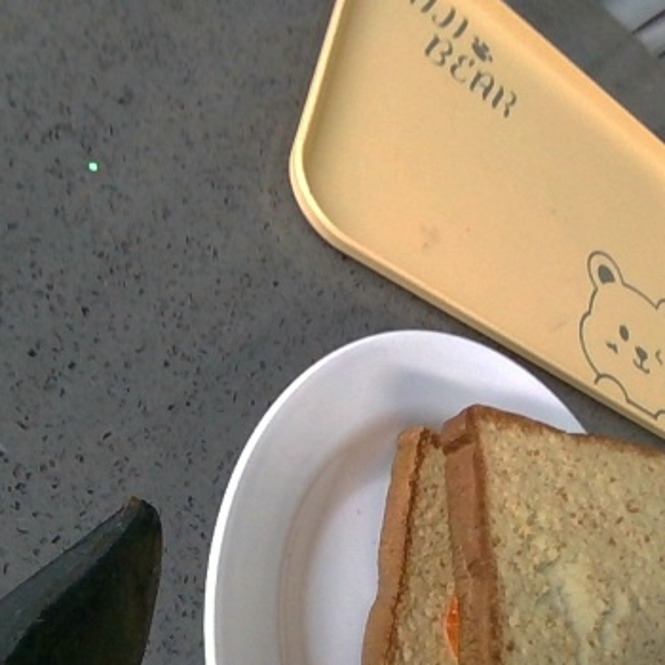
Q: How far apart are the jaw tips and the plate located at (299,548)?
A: 15.9 cm.
